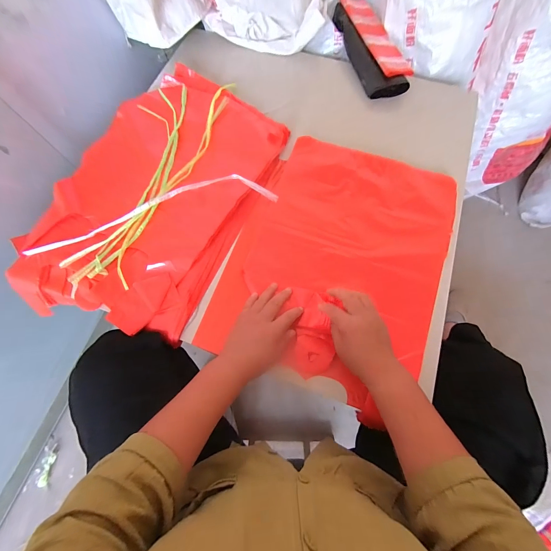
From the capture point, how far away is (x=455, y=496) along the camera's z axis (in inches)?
11.17

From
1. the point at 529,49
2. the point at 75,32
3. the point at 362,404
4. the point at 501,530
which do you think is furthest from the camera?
the point at 529,49

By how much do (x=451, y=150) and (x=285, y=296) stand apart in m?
0.54

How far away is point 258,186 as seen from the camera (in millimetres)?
543

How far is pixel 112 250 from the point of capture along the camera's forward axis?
49.0 cm

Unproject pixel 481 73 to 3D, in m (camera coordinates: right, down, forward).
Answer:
(0.571, -0.560, 0.728)

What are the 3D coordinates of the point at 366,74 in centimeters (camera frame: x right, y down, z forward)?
(21.6, -48.0, 62.5)

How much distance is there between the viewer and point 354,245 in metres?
0.53

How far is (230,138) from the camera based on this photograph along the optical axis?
22.29 inches

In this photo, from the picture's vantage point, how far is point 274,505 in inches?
10.81

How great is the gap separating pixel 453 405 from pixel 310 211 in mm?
444

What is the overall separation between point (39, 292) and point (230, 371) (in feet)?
1.36

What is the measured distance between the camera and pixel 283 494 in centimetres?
29.2

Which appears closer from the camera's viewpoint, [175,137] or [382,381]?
[382,381]

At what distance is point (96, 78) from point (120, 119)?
12.3 centimetres

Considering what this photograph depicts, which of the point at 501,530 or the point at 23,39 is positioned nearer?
the point at 501,530

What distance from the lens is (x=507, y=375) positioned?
0.45 metres

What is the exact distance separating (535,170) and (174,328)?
1.31 m

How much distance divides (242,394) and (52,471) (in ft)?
1.89

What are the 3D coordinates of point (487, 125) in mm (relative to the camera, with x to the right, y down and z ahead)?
(635, -447, 785)

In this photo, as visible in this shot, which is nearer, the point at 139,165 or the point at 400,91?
the point at 139,165

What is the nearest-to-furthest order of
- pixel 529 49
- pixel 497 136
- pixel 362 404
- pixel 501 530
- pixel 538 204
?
pixel 501 530 → pixel 362 404 → pixel 529 49 → pixel 497 136 → pixel 538 204

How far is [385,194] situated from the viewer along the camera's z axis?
549 mm
